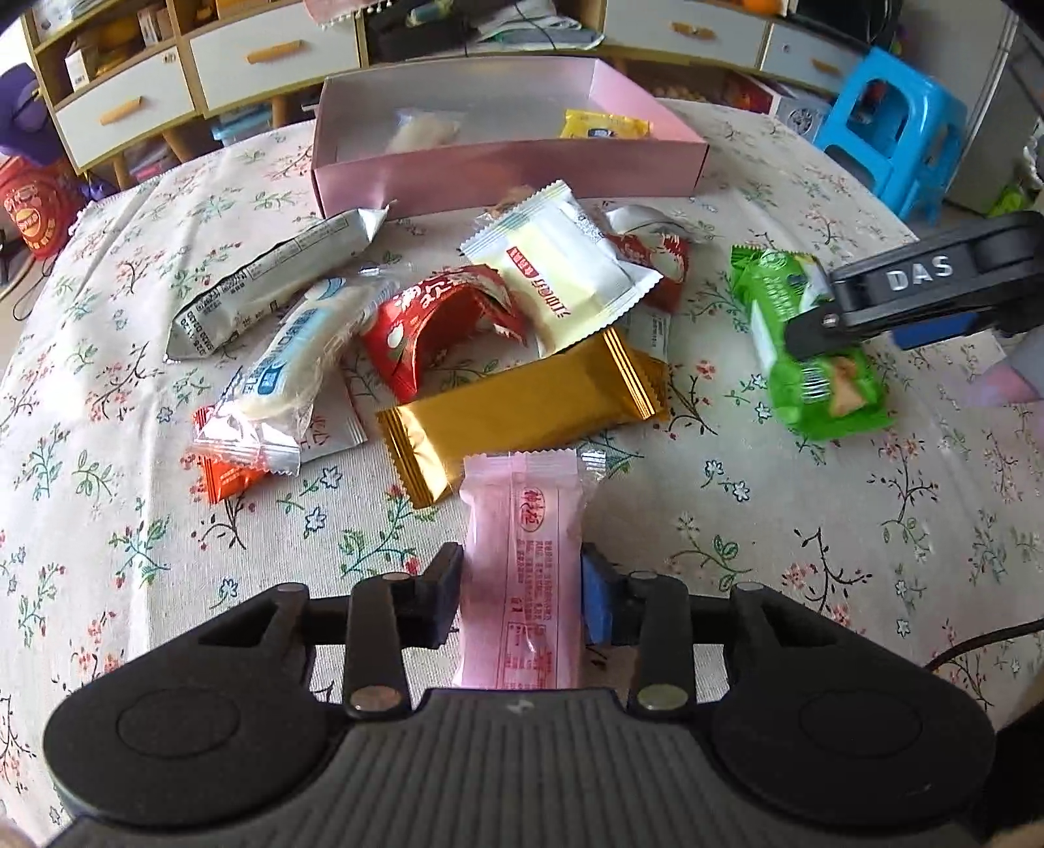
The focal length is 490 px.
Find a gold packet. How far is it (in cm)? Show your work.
Position in the image: (552, 402)
Edges: (394, 462), (638, 365)
Span in pixels = √((638 − 394)² + (462 − 365)²) = 263 px
True span ≈ 10.4 cm
Depth = focal length × true span ÷ span in pixels = 490 × 10.4 ÷ 263 = 19.4 cm
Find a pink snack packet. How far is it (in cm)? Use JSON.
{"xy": [520, 587], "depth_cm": 13.1}
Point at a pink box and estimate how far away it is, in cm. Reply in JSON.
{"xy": [509, 104], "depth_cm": 36.2}
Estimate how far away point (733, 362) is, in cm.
22.1
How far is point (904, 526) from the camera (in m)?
0.177
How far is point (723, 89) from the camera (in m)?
1.169
